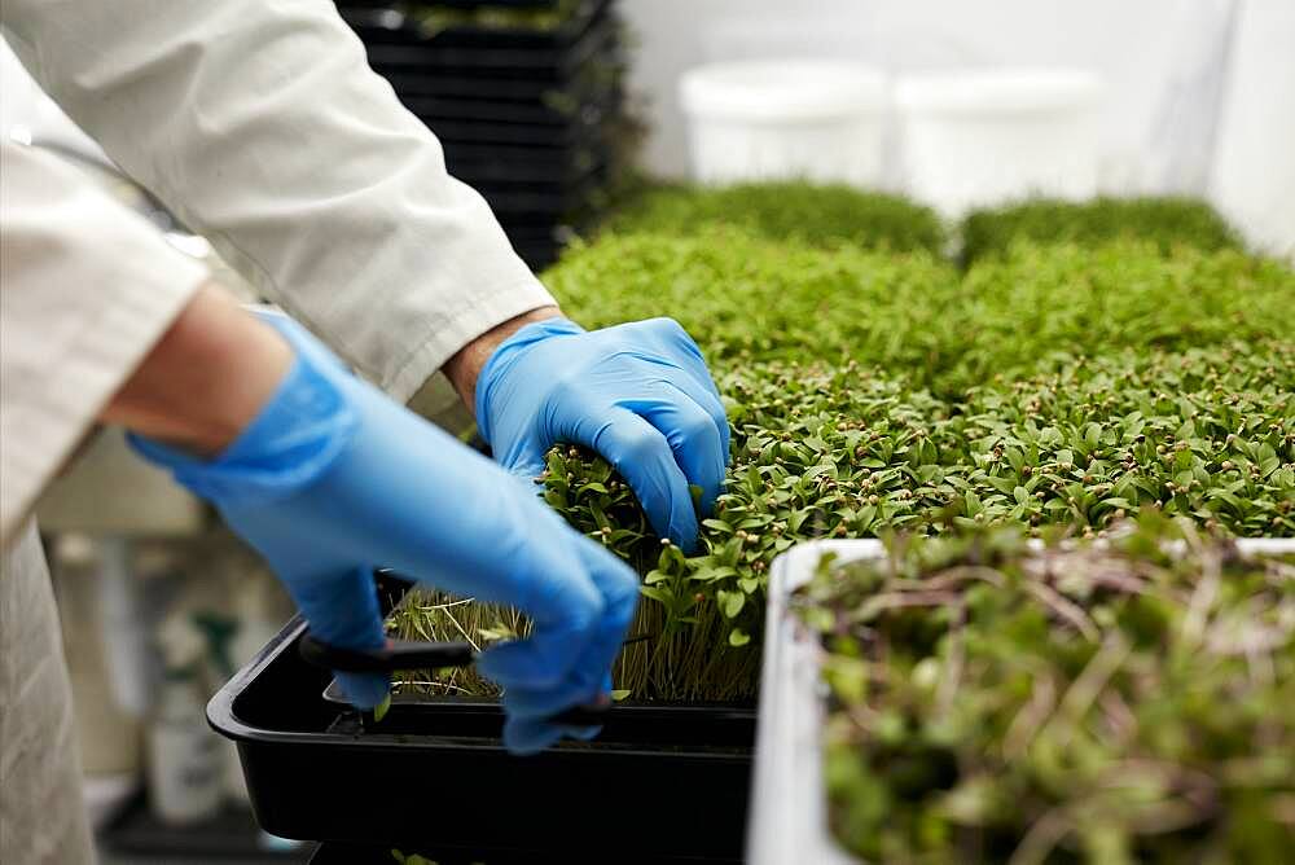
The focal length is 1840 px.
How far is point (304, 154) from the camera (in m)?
1.053
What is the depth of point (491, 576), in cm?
86.2
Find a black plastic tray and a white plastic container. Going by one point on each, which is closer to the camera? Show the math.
Black plastic tray: at (519, 80), depth ≈ 165.4 cm
White plastic container: at (785, 122), depth ≈ 183.1 cm
Depths: 165.4 < 183.1
Closer: black plastic tray
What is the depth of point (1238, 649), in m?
0.776
